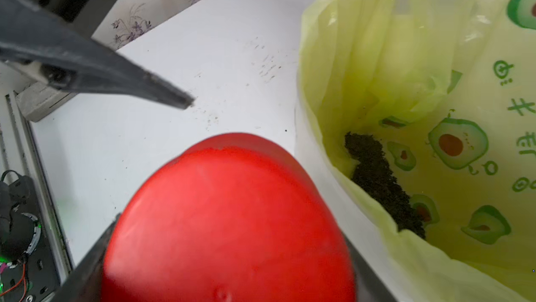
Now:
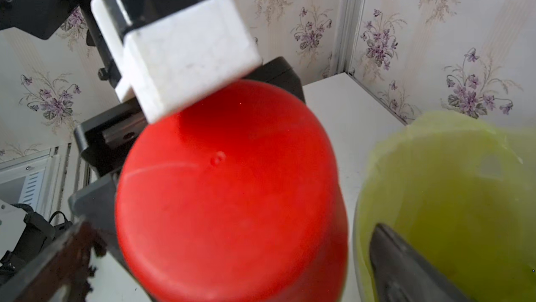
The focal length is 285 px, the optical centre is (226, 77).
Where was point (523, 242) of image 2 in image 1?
[426, 60]
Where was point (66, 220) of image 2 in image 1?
[20, 176]
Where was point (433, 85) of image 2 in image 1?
out of view
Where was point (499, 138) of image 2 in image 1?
out of view
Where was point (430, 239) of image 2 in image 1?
[358, 81]
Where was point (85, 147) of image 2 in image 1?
moved
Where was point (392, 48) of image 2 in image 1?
out of view
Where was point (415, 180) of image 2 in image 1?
[343, 32]
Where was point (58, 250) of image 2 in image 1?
on the gripper
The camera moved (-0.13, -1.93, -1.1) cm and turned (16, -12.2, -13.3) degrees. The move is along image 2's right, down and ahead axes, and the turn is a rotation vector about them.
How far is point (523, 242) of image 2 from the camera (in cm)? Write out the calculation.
Match in image 1: (426, 60)
Lens distortion: small, but non-square pixels can throw off triangulation
Depth ≈ 24.9 cm
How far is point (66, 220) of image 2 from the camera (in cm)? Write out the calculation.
Match in image 1: (20, 176)
Lens distortion: small, but non-square pixels can throw off triangulation
Depth ≈ 52.9 cm
